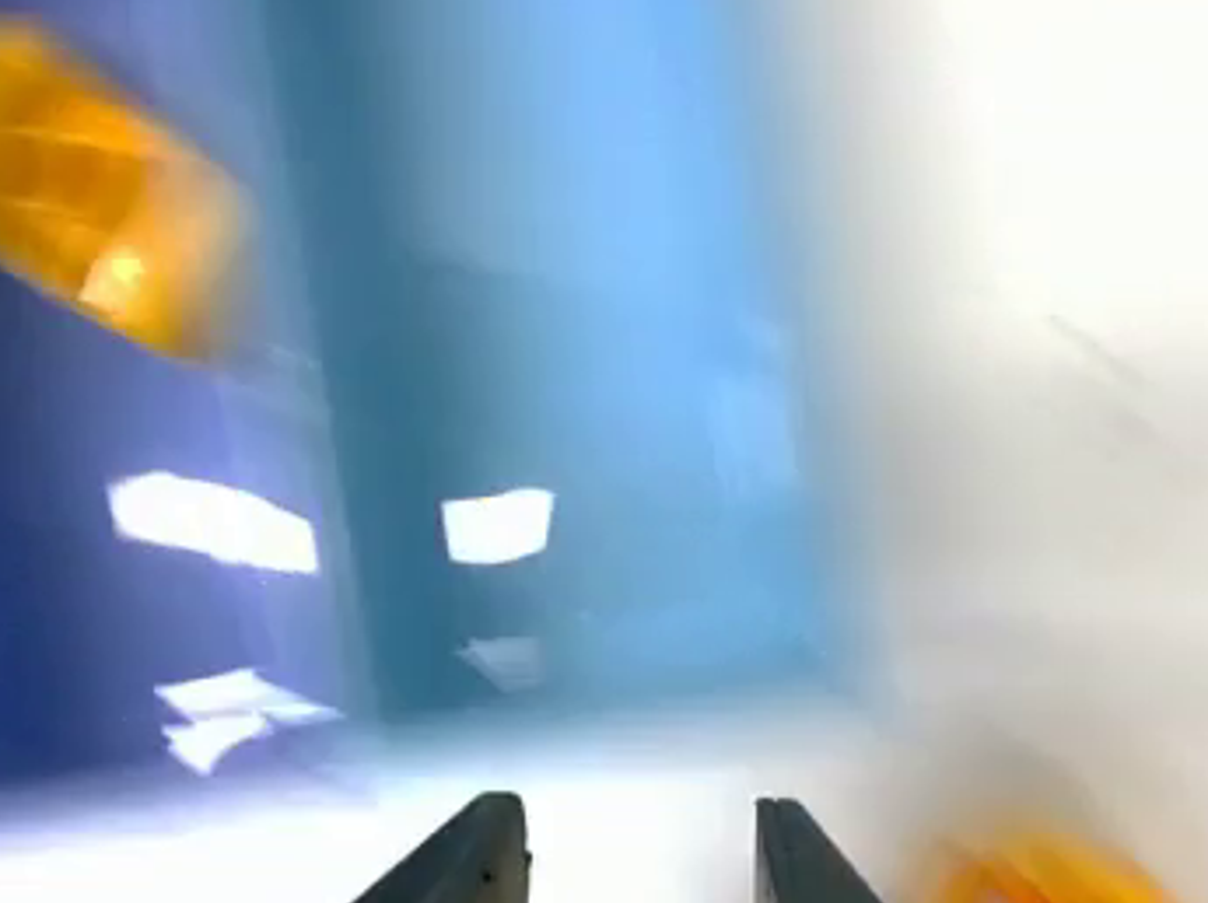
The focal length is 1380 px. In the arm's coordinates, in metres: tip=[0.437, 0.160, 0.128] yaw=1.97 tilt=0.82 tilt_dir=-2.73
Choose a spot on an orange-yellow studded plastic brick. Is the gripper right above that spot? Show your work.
Orange-yellow studded plastic brick: at (8, 141)
Going straight down, the gripper lands at: (666, 730)
Gap right in the image ≈ -0.106 m
Gap up in the image ≈ 0.098 m
Image right, in the arm's axes = (cos(yaw), sin(yaw)) = (cos(1.97), sin(1.97)) = (-0.389, 0.921)
Image up, in the arm's axes = (-sin(yaw), cos(yaw)) = (-0.921, -0.389)
Move = gap right * image right + gap up * image up = -0.106 * (-0.389, 0.921) + 0.098 * (-0.921, -0.389) = (-0.049, -0.136) m
Goal = tip + move = (0.437, 0.160) + (-0.049, -0.136) = (0.388, 0.024) m
Distance to move = sqrt((-0.049)^2 + (-0.136)^2) = 0.145 m
Lined up (within 0.02 m)? 0.145 >= 0.02, so no
